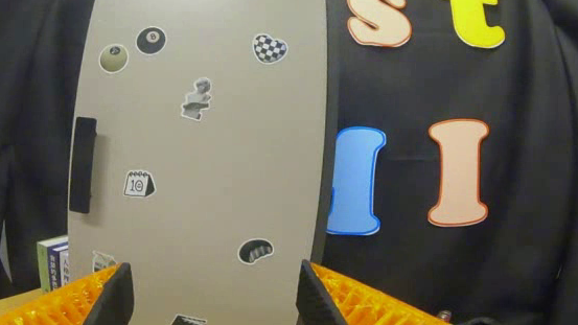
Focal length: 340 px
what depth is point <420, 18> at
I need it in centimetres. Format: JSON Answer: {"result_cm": 77.5}
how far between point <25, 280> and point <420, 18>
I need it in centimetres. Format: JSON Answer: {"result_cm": 156.5}
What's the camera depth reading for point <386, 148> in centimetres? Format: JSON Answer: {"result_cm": 81.2}
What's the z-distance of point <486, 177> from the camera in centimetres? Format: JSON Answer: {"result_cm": 75.9}
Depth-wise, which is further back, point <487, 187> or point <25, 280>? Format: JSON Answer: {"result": "point <25, 280>"}
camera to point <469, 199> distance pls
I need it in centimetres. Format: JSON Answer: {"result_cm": 77.0}
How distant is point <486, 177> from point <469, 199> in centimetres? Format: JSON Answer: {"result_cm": 7.5}
